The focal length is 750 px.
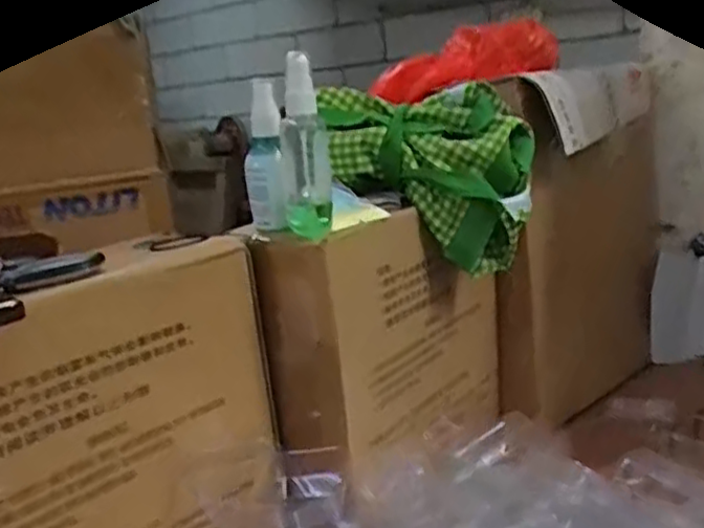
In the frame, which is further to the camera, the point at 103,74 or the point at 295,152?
the point at 103,74

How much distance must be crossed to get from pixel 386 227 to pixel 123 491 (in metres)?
0.283

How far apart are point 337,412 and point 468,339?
21.6cm

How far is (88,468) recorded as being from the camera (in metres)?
0.494

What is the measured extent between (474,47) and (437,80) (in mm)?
52

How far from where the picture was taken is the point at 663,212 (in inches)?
39.76

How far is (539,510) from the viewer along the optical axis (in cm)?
56.3

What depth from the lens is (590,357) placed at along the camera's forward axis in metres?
0.870

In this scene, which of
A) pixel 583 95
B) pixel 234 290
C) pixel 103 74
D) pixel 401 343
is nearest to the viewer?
pixel 234 290

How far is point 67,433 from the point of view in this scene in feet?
1.577

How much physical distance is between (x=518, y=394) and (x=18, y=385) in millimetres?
519

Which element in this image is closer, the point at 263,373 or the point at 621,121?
the point at 263,373

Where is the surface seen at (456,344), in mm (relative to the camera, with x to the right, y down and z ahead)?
(102, 78, 734)

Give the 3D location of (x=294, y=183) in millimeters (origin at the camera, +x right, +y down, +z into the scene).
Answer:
(-47, -66, 613)

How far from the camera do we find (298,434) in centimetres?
59.8

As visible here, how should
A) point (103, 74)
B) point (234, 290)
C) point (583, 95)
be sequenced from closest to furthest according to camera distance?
point (234, 290) < point (583, 95) < point (103, 74)

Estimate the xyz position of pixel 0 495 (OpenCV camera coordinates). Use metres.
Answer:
(-0.212, 0.139, 0.452)

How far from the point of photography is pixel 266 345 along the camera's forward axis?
0.603 metres

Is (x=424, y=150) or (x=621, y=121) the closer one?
(x=424, y=150)

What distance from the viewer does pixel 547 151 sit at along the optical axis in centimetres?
77.0

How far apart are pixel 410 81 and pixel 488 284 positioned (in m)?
0.233

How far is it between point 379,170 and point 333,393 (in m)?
0.215

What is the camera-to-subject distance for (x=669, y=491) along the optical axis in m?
0.567
